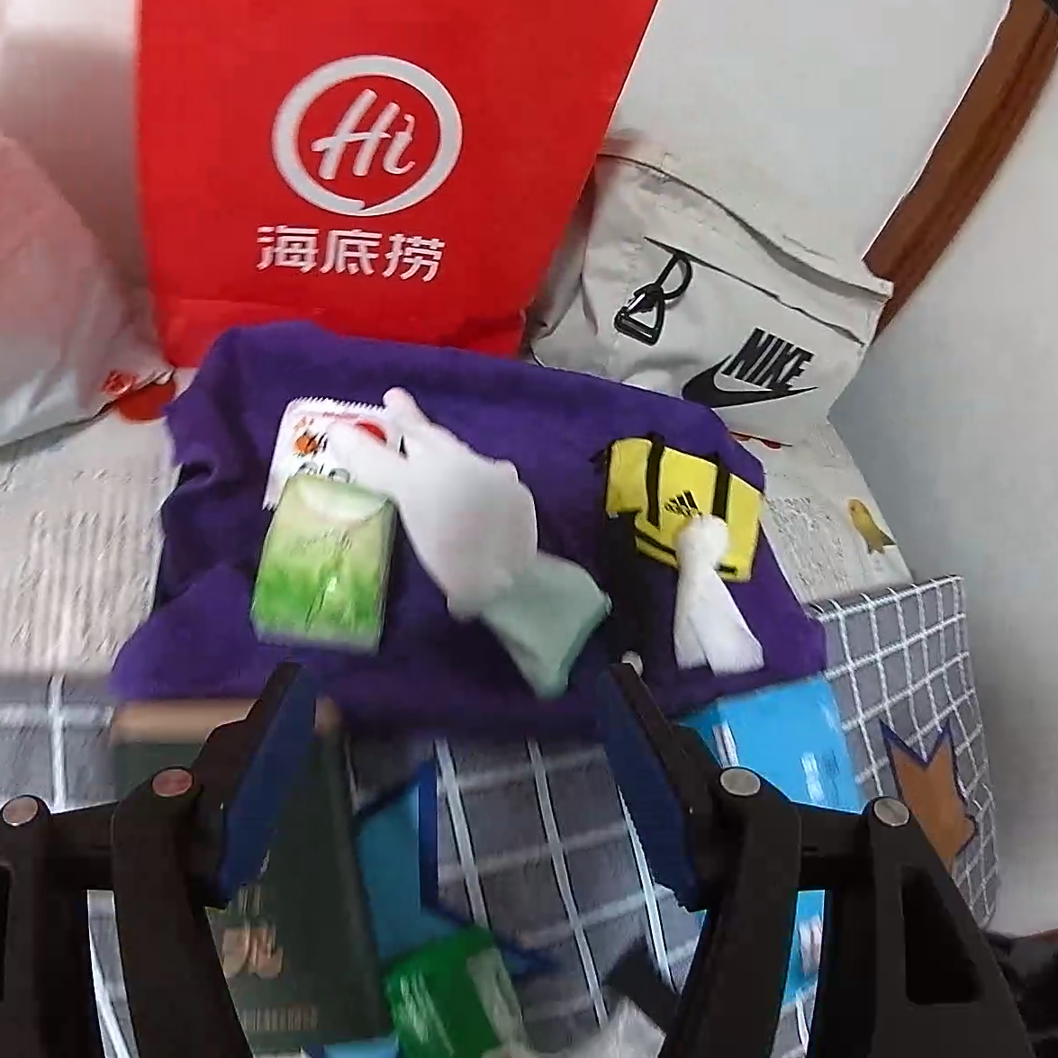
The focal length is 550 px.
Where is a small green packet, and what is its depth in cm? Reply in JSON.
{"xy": [321, 574], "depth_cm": 22.4}
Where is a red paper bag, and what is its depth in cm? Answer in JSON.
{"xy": [376, 103], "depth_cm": 18.8}
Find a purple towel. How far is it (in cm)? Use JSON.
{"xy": [437, 672], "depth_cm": 22.6}
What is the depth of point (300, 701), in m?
0.105
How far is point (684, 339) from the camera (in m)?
0.326
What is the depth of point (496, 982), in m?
0.169
